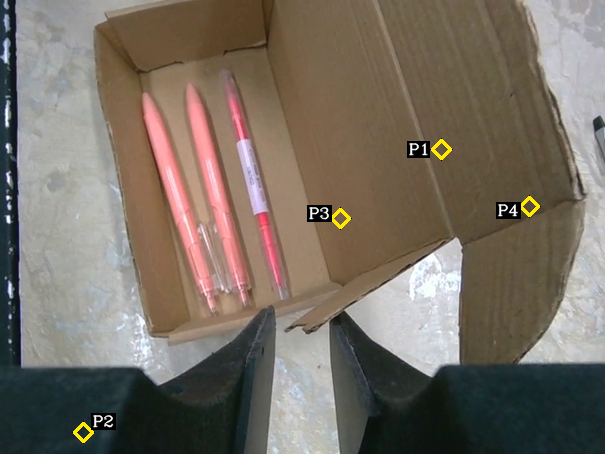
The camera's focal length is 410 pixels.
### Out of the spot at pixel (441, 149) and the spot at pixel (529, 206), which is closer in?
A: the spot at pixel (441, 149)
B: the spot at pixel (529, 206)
B

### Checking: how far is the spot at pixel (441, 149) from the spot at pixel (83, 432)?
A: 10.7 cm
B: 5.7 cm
A

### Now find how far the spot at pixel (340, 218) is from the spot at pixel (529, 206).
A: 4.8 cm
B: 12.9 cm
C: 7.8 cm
B

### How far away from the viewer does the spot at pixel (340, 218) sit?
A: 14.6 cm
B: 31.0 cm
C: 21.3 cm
C

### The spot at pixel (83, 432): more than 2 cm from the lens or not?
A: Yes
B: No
A

